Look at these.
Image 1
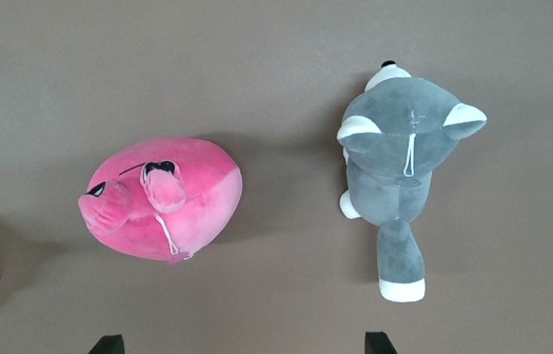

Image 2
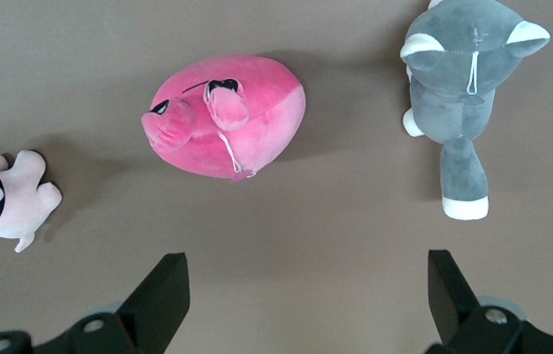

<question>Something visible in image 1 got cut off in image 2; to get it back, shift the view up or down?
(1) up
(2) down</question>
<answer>(1) up</answer>
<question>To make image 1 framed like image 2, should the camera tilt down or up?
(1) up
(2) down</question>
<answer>(2) down</answer>
